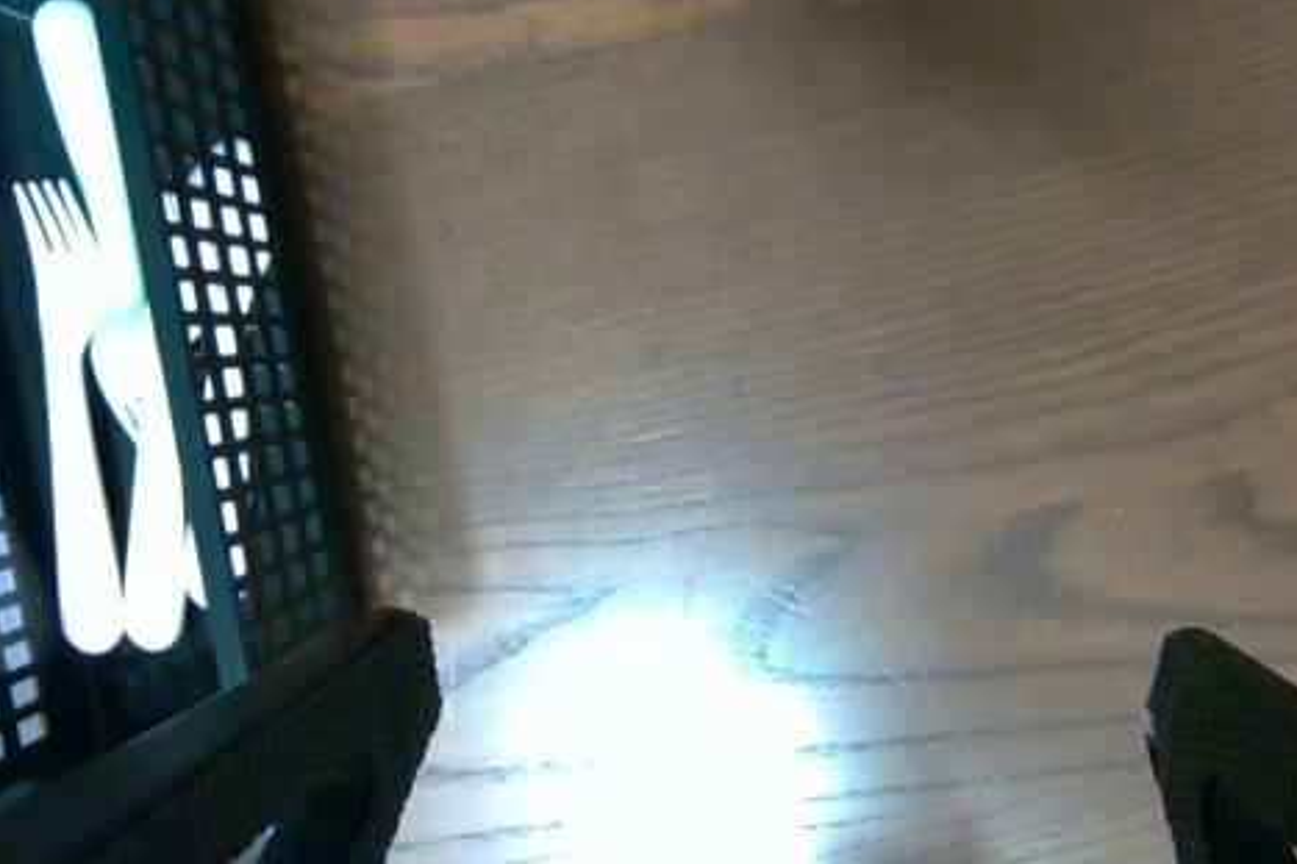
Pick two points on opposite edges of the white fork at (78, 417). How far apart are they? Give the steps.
Actual size: about 15.7 cm
Edge pixels: (53, 183), (103, 650)
Size in pixels = sqrt((103 - 53)^2 + (650 - 183)^2) = 470 px
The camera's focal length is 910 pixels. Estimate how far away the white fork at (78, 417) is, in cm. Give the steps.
Depth = focal length * actual size / size in pixels = 910 * 15.7 / 470 = 30.4 cm
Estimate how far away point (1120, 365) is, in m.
0.301
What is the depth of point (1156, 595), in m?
0.304
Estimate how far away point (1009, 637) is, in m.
0.306
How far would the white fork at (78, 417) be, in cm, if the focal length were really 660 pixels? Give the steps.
Depth = focal length * actual size / size in pixels = 660 * 15.7 / 470 = 22.0 cm
